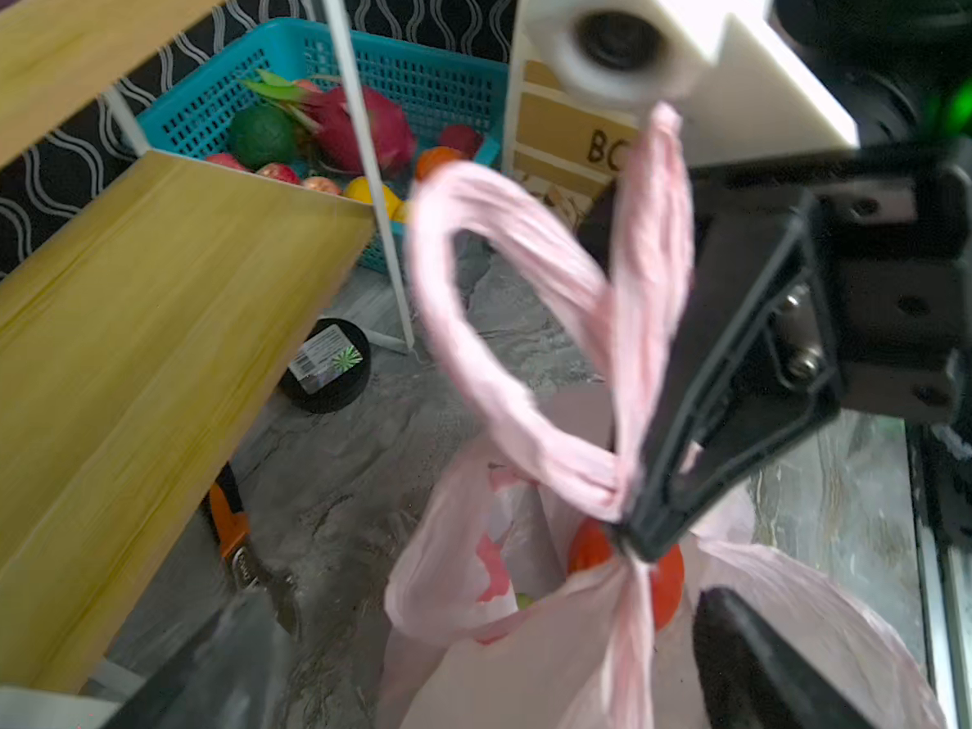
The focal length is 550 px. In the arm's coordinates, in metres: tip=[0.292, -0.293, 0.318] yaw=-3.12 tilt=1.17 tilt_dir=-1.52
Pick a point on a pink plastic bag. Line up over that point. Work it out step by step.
Pink plastic bag: pixel (601, 700)
Going straight down, the gripper lands at: (503, 726)
Gap right in the picture ≈ 0.026 m
Gap up in the picture ≈ -0.005 m, after correcting for the viewing angle (in raw pixels, the point is above the landing spot)
Picture right, in the arm's axes = (cos(yaw), sin(yaw)) = (cos(-3.12), sin(-3.12)) = (-1.000, -0.022)
Picture up, in the arm's axes = (-sin(yaw), cos(yaw)) = (0.022, -1.000)
Move = gap right · picture right + gap up · picture up = 0.026 · (-1.000, -0.022) + (-0.005) · (0.022, -1.000) = (-0.026, 0.004) m
New position = tip + move = (0.292, -0.293) + (-0.026, 0.004) = (0.266, -0.289) m
Length of the move = √((-0.026)² + 0.004²) = 0.026 m
Lined up before the move (within 0.02 m)? 0.026 ≥ 0.02, so no
